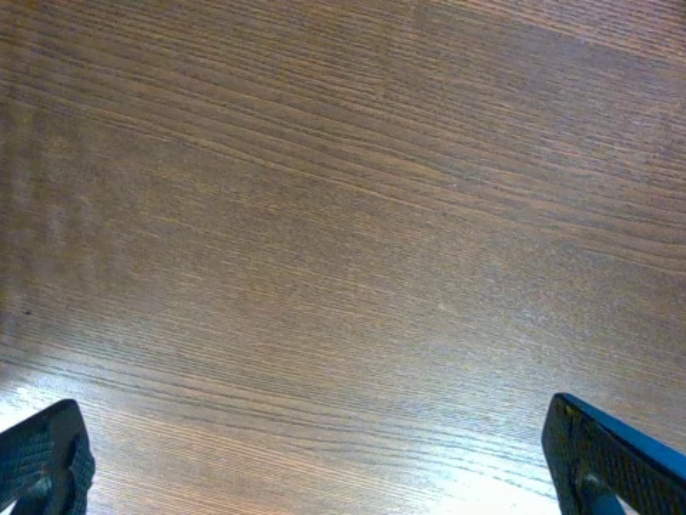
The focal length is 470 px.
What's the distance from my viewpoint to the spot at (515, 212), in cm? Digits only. 26.8
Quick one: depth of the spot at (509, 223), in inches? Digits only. 10.6
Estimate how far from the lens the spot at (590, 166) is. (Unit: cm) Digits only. 26.3
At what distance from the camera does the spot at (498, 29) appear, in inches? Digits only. 9.8
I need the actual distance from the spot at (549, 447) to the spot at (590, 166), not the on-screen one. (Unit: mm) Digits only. 211
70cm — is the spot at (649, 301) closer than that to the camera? yes
